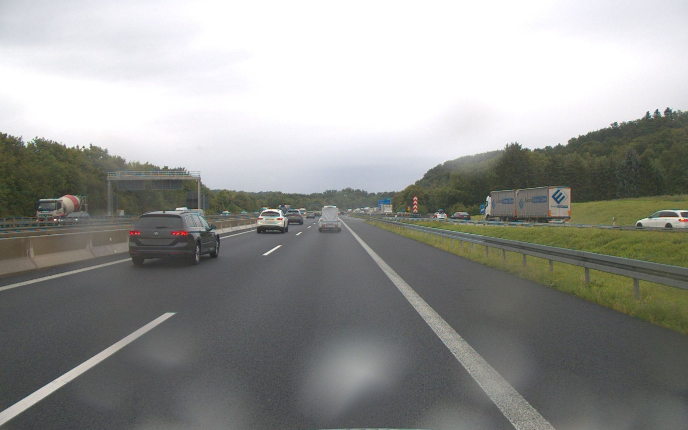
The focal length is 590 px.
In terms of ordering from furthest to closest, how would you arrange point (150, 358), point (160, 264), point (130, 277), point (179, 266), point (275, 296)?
1. point (179, 266)
2. point (160, 264)
3. point (130, 277)
4. point (275, 296)
5. point (150, 358)

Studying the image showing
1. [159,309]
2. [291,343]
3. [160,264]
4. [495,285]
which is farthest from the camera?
[160,264]

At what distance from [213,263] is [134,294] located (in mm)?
6379

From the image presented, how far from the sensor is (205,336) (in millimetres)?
7272

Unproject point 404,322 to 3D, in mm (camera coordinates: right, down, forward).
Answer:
(843, 1431, 8272)

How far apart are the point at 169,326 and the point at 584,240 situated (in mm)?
17639

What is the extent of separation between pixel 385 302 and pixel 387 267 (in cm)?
646

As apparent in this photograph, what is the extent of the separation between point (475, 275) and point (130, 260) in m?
8.95

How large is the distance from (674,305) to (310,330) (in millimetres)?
5529

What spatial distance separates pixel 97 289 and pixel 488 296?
750 cm

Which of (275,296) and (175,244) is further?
(175,244)

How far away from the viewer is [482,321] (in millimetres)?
8390

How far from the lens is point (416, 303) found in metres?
9.97

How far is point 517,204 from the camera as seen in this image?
7035cm

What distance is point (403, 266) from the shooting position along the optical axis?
17034mm

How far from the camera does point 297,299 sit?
1020 centimetres

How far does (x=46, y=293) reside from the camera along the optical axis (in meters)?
10.8

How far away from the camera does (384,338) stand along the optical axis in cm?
711

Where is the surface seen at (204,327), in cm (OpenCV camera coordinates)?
(-181, 139, 768)

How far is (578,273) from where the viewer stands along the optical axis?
1435 cm

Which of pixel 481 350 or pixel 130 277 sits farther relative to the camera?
pixel 130 277

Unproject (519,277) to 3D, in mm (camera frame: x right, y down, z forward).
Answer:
(4211, 1443, 14113)
